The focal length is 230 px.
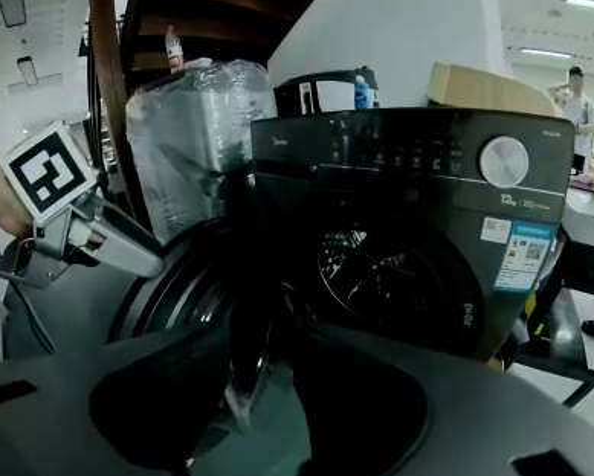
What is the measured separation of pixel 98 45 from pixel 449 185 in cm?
184.1

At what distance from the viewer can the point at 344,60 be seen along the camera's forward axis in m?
1.387

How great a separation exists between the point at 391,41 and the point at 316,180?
4.935 feet

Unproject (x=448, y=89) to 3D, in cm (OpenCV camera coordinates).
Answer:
(67.7, -60.9, 80.4)

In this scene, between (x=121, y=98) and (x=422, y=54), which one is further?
(x=422, y=54)

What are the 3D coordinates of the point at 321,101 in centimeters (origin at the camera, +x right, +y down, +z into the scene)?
(16.0, -77.4, 119.1)

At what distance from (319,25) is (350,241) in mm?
1801

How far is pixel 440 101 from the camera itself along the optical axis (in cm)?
79.9

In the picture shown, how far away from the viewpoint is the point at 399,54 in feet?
3.938

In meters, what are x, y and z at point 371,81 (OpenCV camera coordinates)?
(0.491, -0.938, 1.218)

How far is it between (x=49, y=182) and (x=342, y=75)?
141.3cm

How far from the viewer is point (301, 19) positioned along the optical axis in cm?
135.2

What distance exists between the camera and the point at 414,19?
1034 millimetres

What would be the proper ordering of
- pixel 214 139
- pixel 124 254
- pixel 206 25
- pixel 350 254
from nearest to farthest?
pixel 124 254 < pixel 350 254 < pixel 214 139 < pixel 206 25

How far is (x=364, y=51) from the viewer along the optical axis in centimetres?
128.9

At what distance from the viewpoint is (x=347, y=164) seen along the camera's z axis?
0.381 meters

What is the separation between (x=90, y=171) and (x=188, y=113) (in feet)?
2.227

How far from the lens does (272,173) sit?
0.509 metres

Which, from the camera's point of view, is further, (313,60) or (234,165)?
(313,60)

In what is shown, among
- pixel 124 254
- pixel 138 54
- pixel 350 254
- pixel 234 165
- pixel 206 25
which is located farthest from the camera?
pixel 206 25

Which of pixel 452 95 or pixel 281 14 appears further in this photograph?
pixel 281 14

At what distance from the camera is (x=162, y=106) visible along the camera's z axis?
0.667 meters

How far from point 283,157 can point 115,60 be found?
4.773 feet
